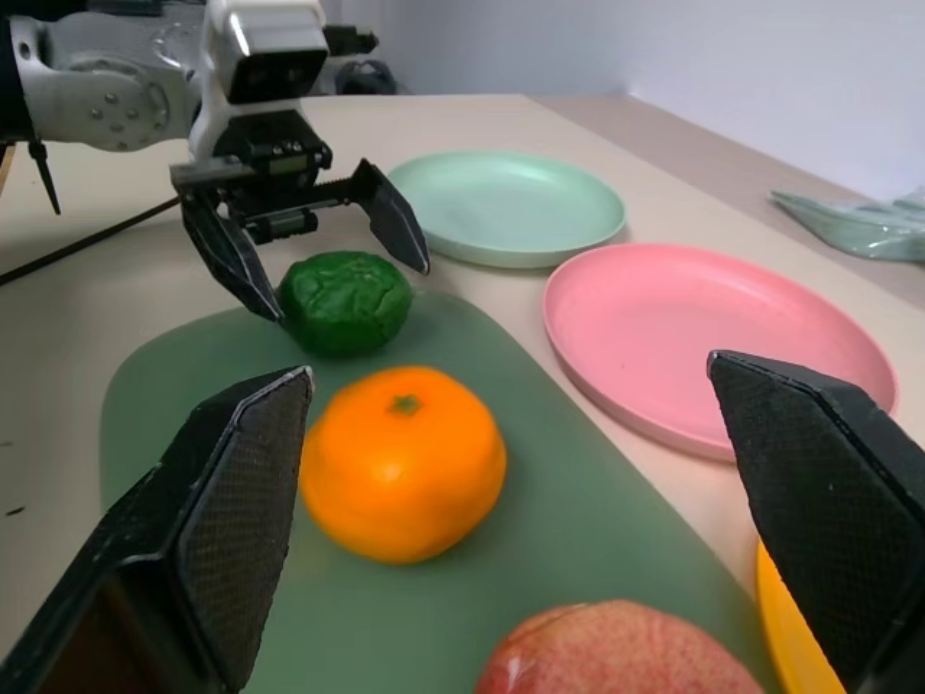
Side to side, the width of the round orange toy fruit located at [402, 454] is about 7cm.
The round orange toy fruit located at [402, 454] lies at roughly 19cm from the camera.
